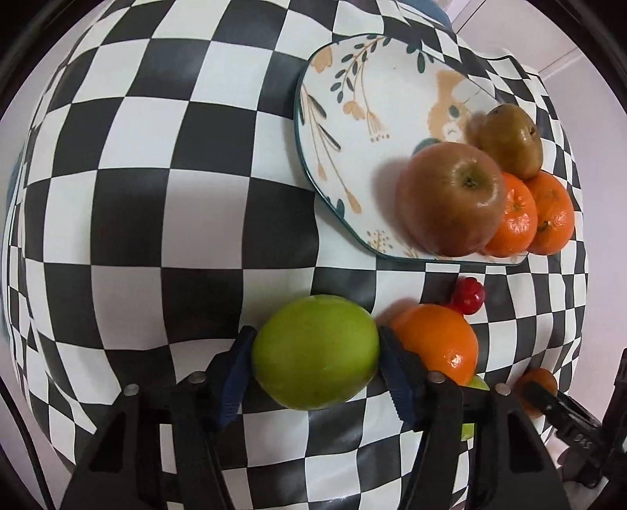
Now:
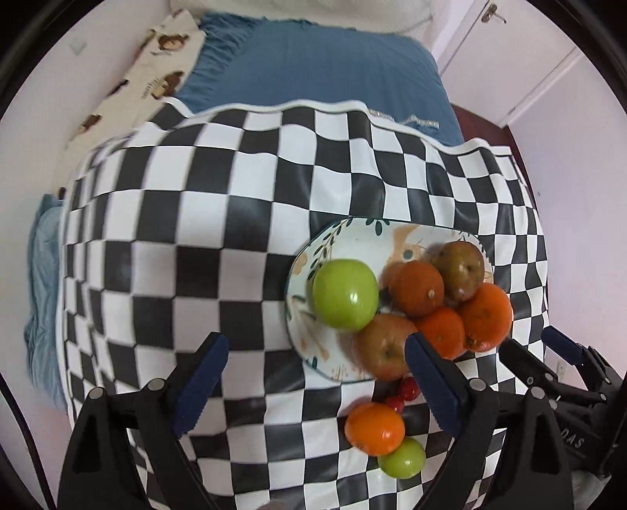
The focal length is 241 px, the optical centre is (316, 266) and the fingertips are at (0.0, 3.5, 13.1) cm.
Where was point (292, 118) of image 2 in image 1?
out of view
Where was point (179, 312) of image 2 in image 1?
[123, 110]
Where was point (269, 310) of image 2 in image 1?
[267, 125]
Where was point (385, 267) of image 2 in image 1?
[429, 115]
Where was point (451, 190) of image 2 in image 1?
[488, 76]
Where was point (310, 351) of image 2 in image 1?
[332, 187]
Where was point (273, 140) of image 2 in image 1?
out of view
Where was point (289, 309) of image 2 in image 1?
[302, 111]
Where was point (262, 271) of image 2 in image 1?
[264, 68]
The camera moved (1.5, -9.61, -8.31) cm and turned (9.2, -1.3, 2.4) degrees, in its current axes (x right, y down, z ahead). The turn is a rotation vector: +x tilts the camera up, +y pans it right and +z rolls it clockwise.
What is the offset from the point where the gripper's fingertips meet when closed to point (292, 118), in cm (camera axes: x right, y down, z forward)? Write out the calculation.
Match in image 1: out of view, so can't triangulate
Depth by eye ≈ 21.8 cm
Right of the camera ≈ -2.6 cm
Down from the camera ≈ -15.5 cm
From the fingertips = (right, down, depth) - fingertips = (-2.6, -15.5, 21.8) - (0.0, 3.5, 13.1) = (-2.6, -19.0, 8.7) cm
Is that point where the fingertips would close? no
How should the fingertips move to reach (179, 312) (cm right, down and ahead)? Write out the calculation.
Match in image 1: (123, 110)
Lens distortion: too large to triangulate
Depth by eye ≈ 16.8 cm
Right of the camera ≈ -11.0 cm
Down from the camera ≈ 3.7 cm
From the fingertips = (right, down, depth) - fingertips = (-11.0, 3.7, 16.8) - (0.0, 3.5, 13.1) = (-11.0, 0.2, 3.7) cm
Is that point where the fingertips would close? no
